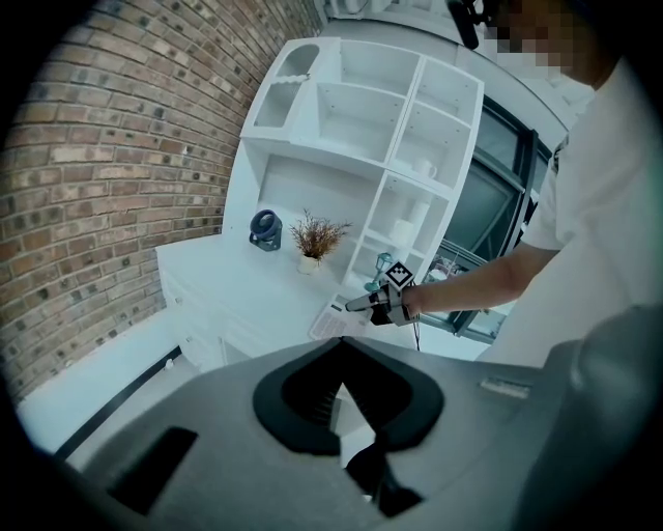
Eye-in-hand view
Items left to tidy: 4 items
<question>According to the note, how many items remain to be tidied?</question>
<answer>There are 4 items left to tidy.</answer>
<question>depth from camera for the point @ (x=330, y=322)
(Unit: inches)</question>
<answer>15.4 in.</answer>
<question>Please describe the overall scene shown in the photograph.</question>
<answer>A white desk with built-in shelves stands beside a brick wall, with a few items arranged on it. A person in a white shirt reaches toward the desk with a device on the hand, and the dark jaws of a gripper are visible in the foreground.</answer>
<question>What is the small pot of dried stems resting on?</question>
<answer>The white desk</answer>
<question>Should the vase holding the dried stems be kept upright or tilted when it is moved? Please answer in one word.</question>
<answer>Upright</answer>
